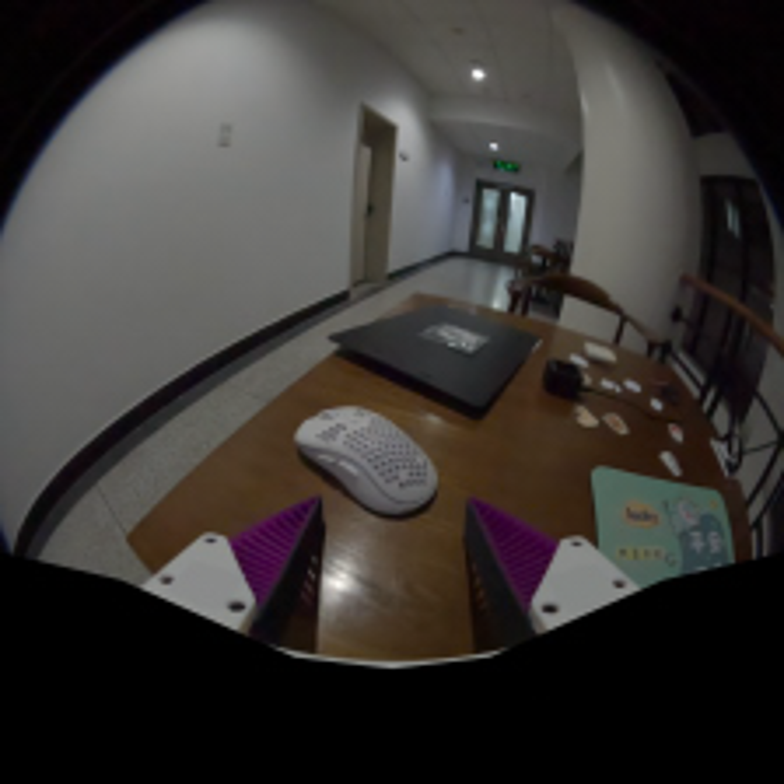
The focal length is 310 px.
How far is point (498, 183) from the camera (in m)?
5.288
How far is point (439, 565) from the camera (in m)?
0.172
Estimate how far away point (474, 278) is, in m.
4.708
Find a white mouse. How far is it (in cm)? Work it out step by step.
Location: (362, 449)
Edge pixels: (345, 484), (396, 427)
Span in pixels = sqrt((396 - 345)^2 + (484 - 427)^2) = 76 px
True span: about 5.7 cm
Depth = focal length * true span / span in pixels = 310 * 5.7 / 76 = 23.2 cm
